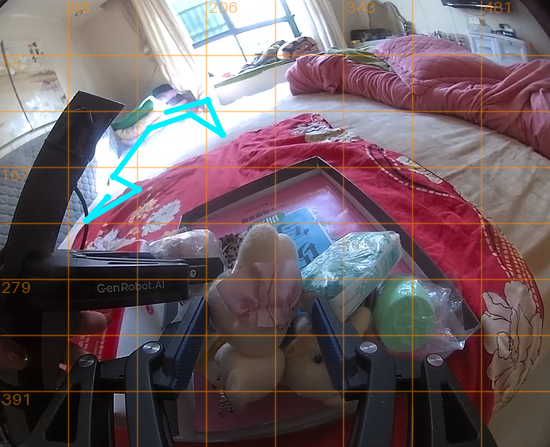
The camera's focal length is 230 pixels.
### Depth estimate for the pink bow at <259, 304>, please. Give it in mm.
about 113 mm

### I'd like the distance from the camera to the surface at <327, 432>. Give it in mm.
about 105 mm

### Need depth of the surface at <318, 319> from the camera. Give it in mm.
about 101 mm

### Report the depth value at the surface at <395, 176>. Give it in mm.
about 275 mm

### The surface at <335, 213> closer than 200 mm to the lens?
no

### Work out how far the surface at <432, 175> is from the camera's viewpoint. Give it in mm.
about 250 mm

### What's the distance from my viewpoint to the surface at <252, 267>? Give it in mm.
about 117 mm

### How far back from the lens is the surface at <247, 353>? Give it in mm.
about 110 mm

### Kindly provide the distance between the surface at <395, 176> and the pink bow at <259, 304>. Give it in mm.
about 254 mm

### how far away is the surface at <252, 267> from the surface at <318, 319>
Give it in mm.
about 41 mm

